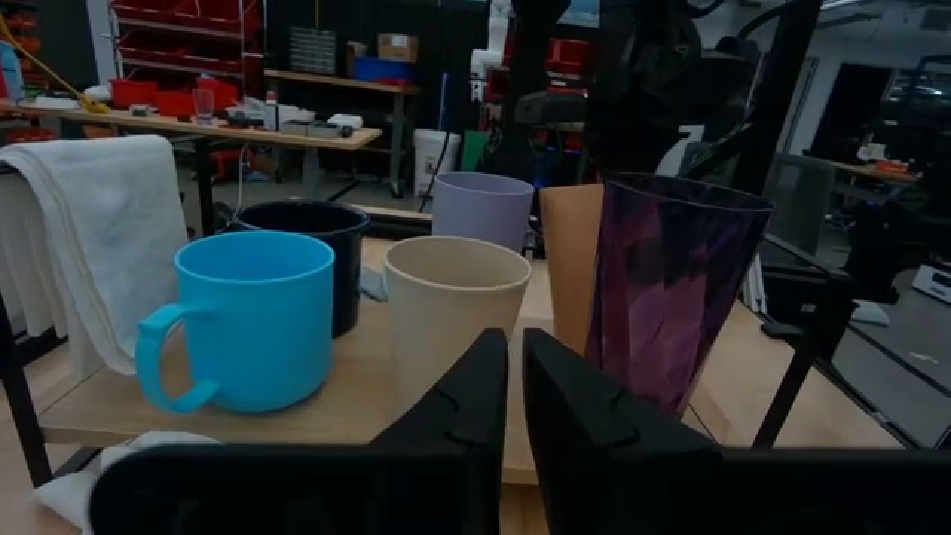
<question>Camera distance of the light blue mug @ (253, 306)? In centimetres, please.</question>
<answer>The camera is 25.4 centimetres from the light blue mug @ (253, 306).</answer>
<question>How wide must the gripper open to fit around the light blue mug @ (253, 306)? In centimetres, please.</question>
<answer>Best guess: 9.8 centimetres.</answer>
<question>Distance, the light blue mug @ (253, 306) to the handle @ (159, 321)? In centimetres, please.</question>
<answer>It's about 4.2 centimetres.</answer>
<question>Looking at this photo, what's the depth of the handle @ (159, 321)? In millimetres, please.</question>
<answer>Estimated at 230 millimetres.</answer>
